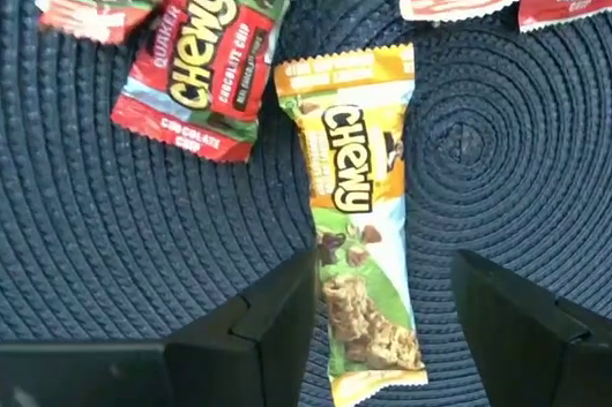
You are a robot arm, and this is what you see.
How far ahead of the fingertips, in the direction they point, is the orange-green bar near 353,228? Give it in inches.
0.8 inches

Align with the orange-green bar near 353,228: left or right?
Left

